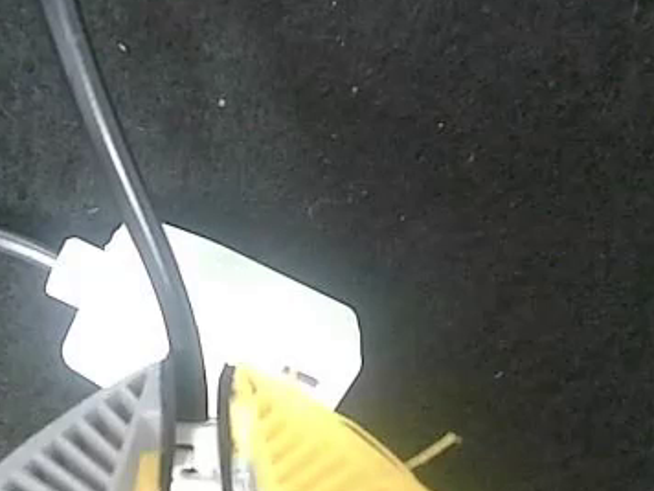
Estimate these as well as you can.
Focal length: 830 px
closer to camera: point x=599, y=434 or point x=458, y=105? Point x=458, y=105
If you measured straight from point x=599, y=434 to point x=552, y=171 with a ruler, what would you get? 65 millimeters
What's the distance from my viewpoint to point x=326, y=162? 158 millimeters
Where along the depth axis is point x=552, y=171, counting from the camera? 165 millimeters
Give me the depth of point x=438, y=392. 182 millimeters
